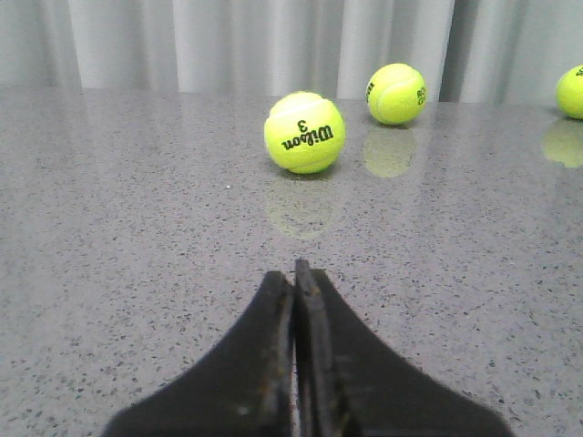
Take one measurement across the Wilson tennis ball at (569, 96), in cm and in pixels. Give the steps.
Actual size: about 5.3 cm
Opposite edges: (569, 71), (569, 116)
Size in the image = 116 - 71 = 45 px
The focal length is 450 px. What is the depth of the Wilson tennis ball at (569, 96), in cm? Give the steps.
Depth = focal length * actual size / size in the image = 450 * 5.3 / 45 = 53.0 cm
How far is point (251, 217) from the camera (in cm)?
31.0
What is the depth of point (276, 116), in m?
0.356
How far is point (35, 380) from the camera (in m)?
0.183
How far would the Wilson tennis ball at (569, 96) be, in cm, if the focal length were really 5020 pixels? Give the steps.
Depth = focal length * actual size / size in the image = 5020 * 5.3 / 45 = 591.2 cm
